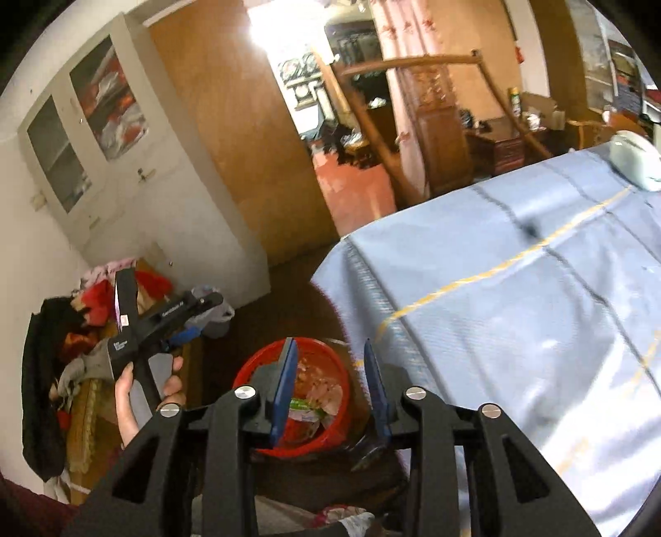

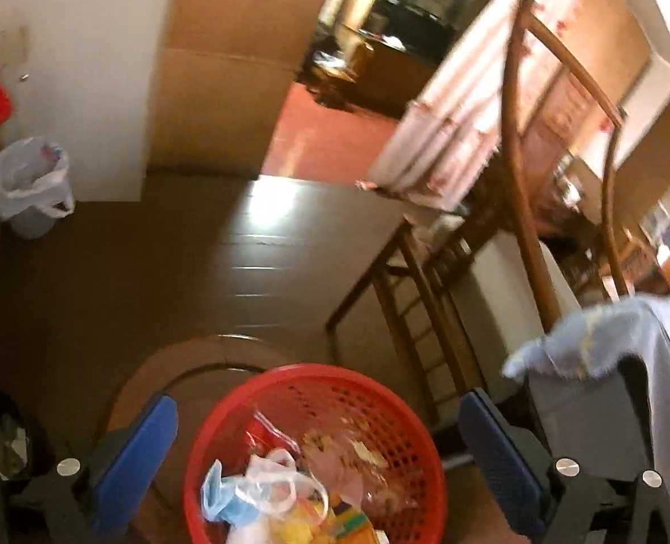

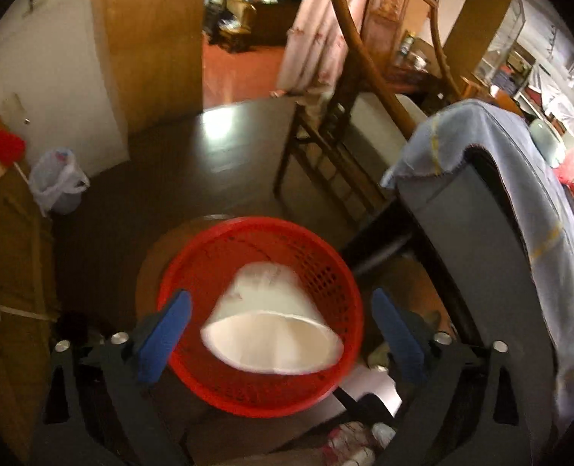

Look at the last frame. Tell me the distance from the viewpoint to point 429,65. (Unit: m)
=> Approx. 1.433 meters
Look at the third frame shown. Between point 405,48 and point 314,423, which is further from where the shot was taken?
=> Point 405,48
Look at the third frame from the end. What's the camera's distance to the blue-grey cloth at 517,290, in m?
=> Approx. 0.161 meters
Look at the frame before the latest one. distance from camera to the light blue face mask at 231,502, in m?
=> Approx. 0.196 meters
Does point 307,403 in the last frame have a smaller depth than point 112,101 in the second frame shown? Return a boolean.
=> True
